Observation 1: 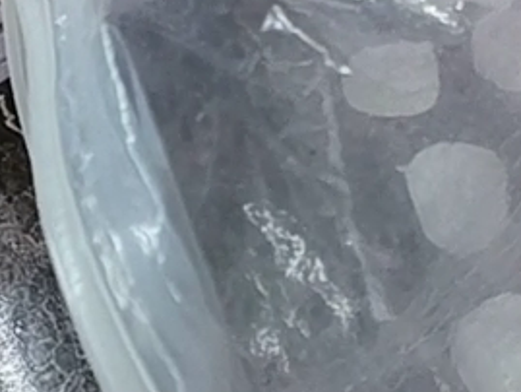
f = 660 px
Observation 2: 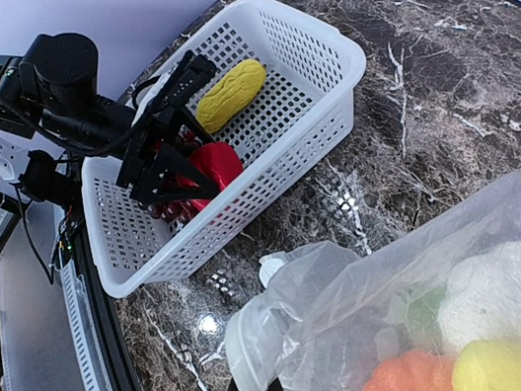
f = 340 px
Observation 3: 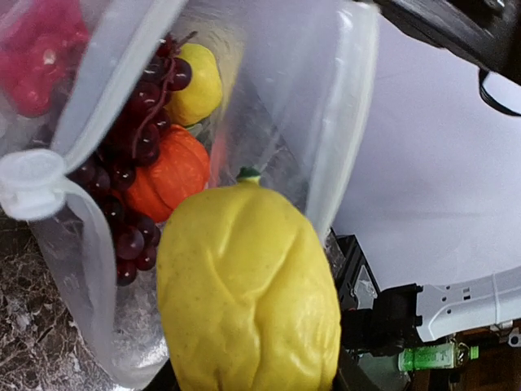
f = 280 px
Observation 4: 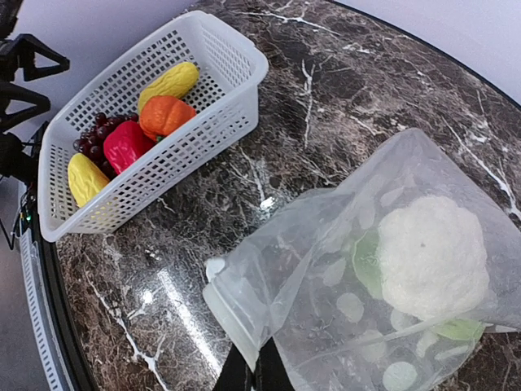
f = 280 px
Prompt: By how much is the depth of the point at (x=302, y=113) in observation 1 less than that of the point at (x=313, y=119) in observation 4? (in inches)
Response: 5.0 in

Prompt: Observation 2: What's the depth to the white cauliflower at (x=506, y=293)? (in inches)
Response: 7.3 in

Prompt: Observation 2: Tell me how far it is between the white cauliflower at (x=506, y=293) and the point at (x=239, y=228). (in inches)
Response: 10.7 in

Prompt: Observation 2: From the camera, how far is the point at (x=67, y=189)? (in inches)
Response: 23.8 in

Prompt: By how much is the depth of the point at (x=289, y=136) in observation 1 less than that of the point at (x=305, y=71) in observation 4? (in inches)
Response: 6.6 in

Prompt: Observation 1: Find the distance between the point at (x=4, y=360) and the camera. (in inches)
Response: 9.1 in

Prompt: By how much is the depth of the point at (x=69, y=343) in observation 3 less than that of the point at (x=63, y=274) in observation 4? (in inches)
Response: 8.9 in

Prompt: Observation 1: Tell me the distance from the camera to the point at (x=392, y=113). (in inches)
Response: 8.6 in

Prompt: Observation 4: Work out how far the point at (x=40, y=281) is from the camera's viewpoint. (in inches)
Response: 15.5 in

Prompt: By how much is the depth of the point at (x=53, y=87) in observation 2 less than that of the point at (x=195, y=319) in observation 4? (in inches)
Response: 2.2 in

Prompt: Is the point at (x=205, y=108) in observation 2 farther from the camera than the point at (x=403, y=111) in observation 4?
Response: yep

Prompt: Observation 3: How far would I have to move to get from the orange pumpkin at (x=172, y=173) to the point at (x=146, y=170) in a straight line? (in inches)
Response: 0.7 in

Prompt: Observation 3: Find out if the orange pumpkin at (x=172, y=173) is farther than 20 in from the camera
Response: nope

